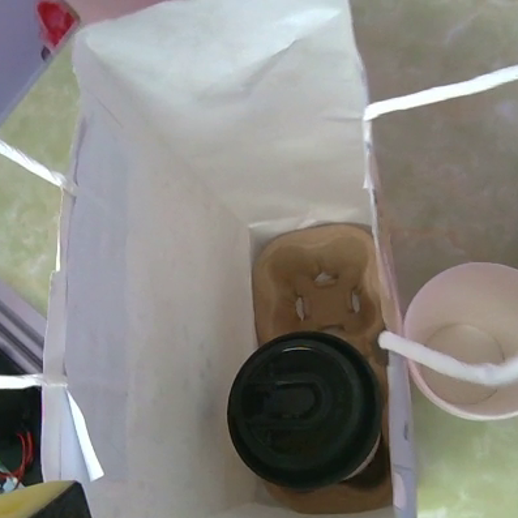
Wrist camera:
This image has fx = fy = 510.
Prompt: Does the left half of the photo contain more or less of the lidless cup at <484, 346> than the right half?
Response: less

Prompt: If the brown cup carrier at <317, 287> were stacked directly on top of the lidless cup at <484, 346>, which way would the brown cup carrier at <317, 287> have to shift sideways in the image: left or right?
Response: right

Prompt: Suppose scene points in front of the lens get negative z values. Which object's z is the maximum of the two, the brown cup carrier at <317, 287> or the takeout coffee at <303, 409>?
Response: the takeout coffee

Prompt: In a depth image where larger numbers mean farther from the camera, which would have the smaller value, the takeout coffee at <303, 409> or the brown cup carrier at <317, 287>?
Response: the takeout coffee

